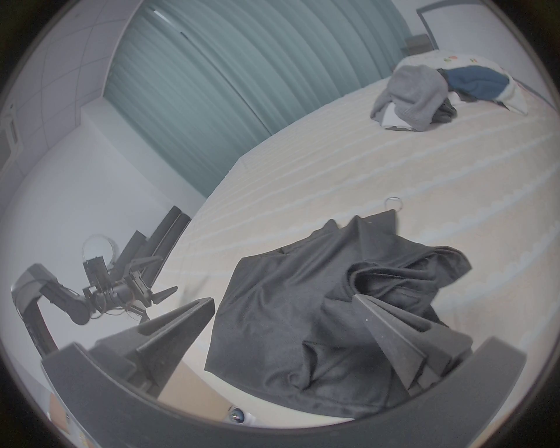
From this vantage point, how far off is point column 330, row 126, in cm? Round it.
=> Depth: 53 cm.
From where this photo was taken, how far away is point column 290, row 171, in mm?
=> Maybe 446 mm.
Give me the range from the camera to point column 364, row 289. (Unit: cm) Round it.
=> 13 cm or so.
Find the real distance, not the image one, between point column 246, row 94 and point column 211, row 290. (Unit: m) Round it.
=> Somewhere around 1.64 m.
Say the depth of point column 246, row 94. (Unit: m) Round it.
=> It's roughly 1.15 m from the lens.
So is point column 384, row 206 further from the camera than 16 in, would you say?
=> No
